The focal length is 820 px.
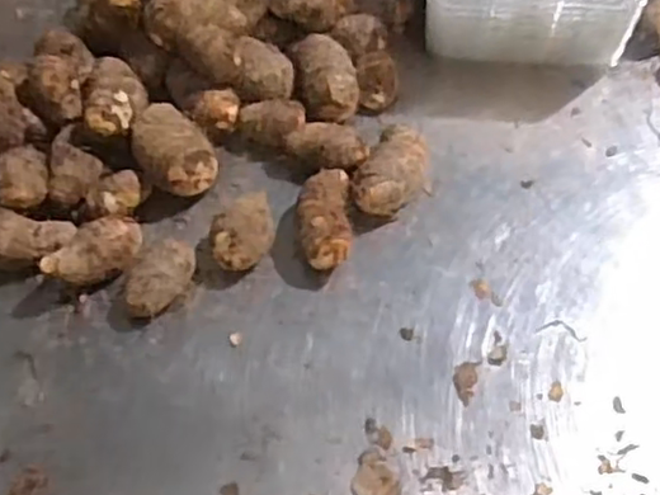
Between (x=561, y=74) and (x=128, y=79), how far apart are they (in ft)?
1.227

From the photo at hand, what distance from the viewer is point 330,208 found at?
1.982 feet

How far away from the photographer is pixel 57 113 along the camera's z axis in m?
0.680

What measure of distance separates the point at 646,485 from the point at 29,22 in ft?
2.158

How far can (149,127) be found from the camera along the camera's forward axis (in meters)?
0.644

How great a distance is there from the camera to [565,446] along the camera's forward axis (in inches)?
21.49

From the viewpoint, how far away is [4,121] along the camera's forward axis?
0.656 metres

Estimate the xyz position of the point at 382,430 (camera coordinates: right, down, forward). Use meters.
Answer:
(0.036, 0.125, 0.555)

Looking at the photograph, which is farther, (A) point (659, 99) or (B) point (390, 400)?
(A) point (659, 99)

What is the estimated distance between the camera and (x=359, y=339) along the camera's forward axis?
594mm

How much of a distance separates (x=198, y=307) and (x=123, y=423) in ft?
0.323

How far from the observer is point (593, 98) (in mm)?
695

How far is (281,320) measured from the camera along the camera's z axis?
1.992 ft

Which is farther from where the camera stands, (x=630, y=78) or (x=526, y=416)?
(x=630, y=78)

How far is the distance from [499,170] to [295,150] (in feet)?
0.547

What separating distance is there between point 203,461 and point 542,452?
22.7 cm

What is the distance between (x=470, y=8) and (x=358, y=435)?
1.135 ft

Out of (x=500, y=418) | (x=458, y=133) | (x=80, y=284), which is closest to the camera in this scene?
(x=500, y=418)

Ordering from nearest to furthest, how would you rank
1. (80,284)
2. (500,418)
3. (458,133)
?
(500,418)
(80,284)
(458,133)

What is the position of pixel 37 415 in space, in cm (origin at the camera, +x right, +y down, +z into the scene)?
(-20.3, 11.7, 58.5)

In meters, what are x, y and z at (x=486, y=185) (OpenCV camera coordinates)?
(0.127, -0.050, 0.655)

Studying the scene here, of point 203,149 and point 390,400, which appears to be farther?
point 203,149

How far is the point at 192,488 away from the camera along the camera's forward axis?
545 mm
